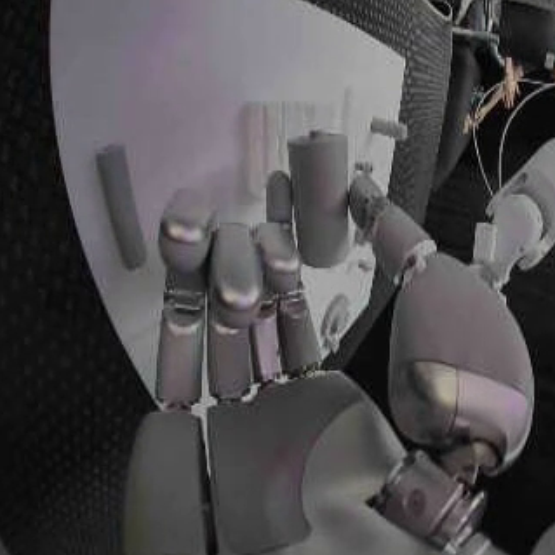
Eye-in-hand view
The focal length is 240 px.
depth from camera for point <479, 9>
A) 95.7 centimeters
B) 47.1 centimeters
=> B)
which one is more distant point <467, 79> or point <147, 369>
A) point <147, 369>
B) point <467, 79>
=> B)
How far does the camera sit from point <343, 300>?
A) 165.9 centimeters
B) 96.8 centimeters
C) 56.5 centimeters
D) 32.9 centimeters
=> D)
